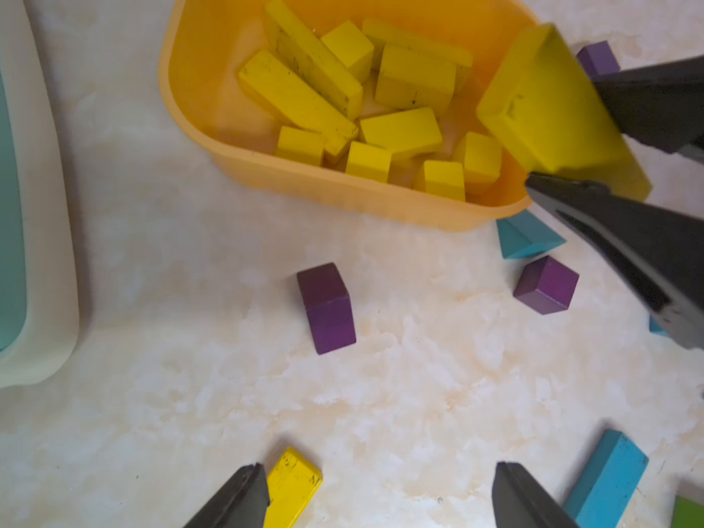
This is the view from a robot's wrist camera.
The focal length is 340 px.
(1) hmm, the orange-yellow plastic tub at pixel (215, 34)... left of my hand or right?
Solution: left
(2) how far forward must the claw go to be level with the purple wooden block at pixel (320, 281)
Measure in millimetres. Digits only.
Solution: 152
(3) What is the remaining forward travel for the fingers to reach the orange-yellow plastic tub at pixel (215, 34) (millimetres)? Digits only.
Solution: 223
(4) How far should the hand move laterally to line up with the purple wooden block at pixel (320, 281) (millimetres)?
Solution: 39 left
